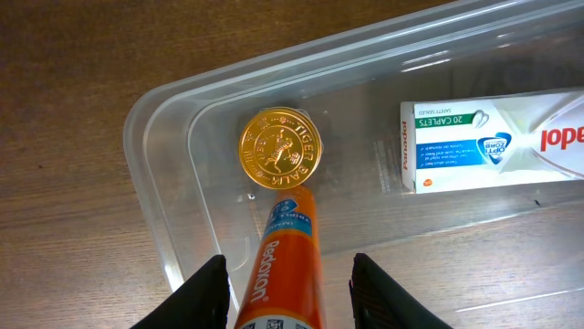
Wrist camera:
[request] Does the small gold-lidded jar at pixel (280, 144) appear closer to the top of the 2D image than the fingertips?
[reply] yes
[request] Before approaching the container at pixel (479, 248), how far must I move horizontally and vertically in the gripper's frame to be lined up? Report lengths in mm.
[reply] 131 mm right, 71 mm down
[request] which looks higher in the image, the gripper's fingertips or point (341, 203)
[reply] point (341, 203)
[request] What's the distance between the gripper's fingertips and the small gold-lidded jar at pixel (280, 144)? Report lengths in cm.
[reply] 6.6 cm
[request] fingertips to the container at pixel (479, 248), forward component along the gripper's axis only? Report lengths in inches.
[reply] 3.5 in
